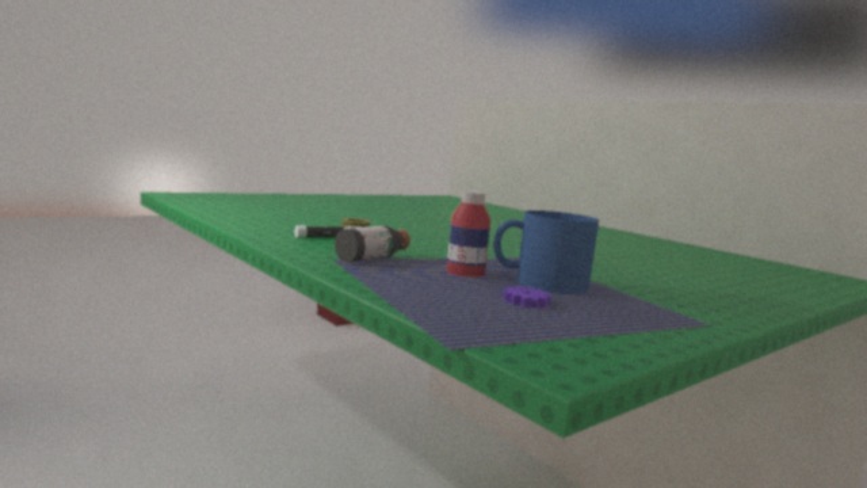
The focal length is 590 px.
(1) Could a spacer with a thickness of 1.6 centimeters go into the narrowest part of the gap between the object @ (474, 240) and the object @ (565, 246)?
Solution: Nope.
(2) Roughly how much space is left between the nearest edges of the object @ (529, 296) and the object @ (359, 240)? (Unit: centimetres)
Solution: 19.5
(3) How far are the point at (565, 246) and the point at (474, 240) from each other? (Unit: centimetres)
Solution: 11.3
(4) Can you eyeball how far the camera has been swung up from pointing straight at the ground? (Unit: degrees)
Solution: 80
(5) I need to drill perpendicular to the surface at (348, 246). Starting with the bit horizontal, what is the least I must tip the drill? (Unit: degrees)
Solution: 0
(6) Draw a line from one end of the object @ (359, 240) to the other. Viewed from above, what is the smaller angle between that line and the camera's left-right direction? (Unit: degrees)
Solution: 50
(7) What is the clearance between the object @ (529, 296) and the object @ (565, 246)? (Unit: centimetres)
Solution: 3.5
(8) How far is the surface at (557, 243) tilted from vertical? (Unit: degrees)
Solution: 0
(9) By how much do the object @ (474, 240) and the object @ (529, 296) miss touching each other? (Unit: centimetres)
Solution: 8.2
